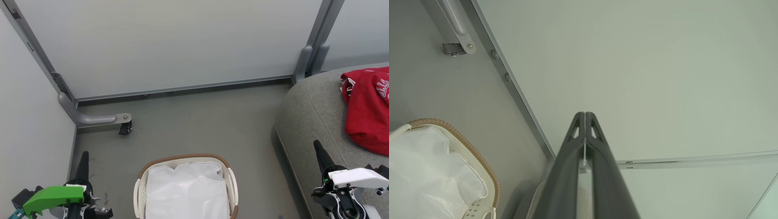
Estimate the camera's range to the basket at (476,153).
approximately 0.383 m

depth of the point at (701,128)
approximately 0.671 m

Along the viewing direction, how far away is the point at (760,122)?
approximately 0.603 m

Check whether the distance from the camera to the point at (545,11) exceeds 0.3 m. True or false?
true

The point at (732,115) is further than the point at (694,30) by how much?
approximately 0.135 m

